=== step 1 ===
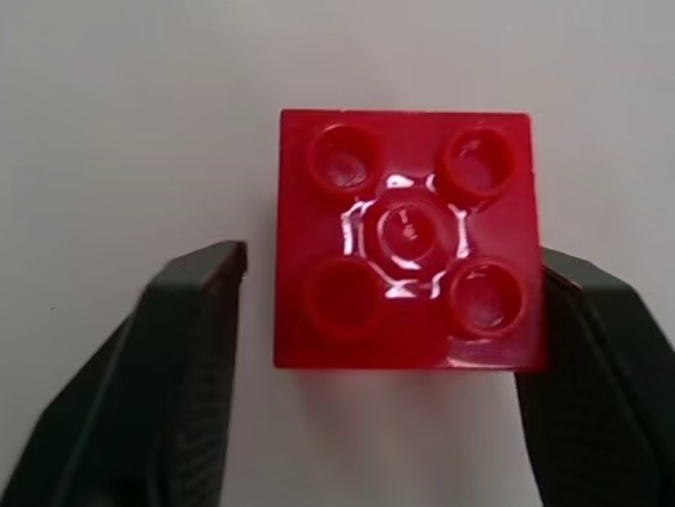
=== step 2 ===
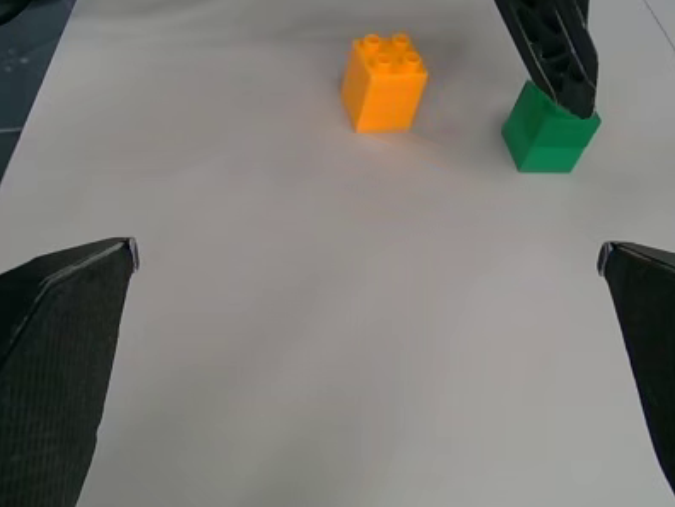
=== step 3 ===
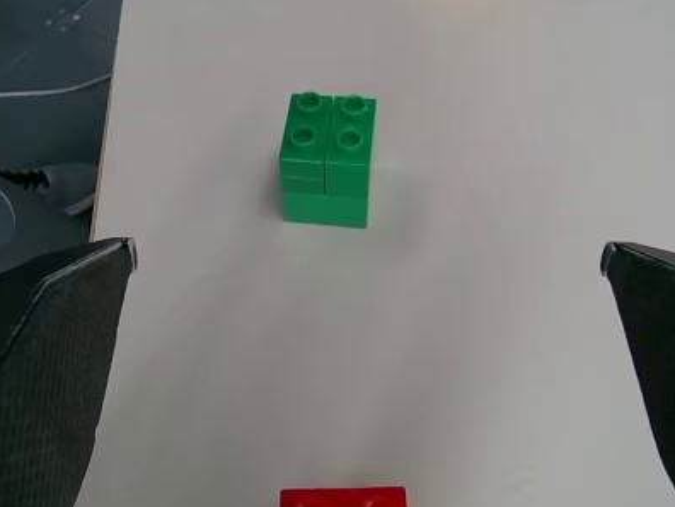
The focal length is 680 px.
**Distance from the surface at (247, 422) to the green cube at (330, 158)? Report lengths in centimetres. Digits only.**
8.8

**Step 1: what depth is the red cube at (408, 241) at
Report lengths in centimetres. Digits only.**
8.2

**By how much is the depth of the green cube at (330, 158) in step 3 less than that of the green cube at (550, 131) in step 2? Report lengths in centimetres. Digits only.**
10.9

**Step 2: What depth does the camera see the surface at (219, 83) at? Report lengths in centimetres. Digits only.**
35.5

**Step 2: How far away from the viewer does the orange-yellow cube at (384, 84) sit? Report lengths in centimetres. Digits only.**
32.3

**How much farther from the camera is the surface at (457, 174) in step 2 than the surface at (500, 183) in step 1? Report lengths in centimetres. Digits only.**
26.3

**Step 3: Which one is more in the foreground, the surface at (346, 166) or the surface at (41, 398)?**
surface at (41, 398)

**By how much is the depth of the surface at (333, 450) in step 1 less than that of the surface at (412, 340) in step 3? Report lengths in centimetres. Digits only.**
12.3

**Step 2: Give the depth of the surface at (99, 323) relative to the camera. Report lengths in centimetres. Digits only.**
8.7

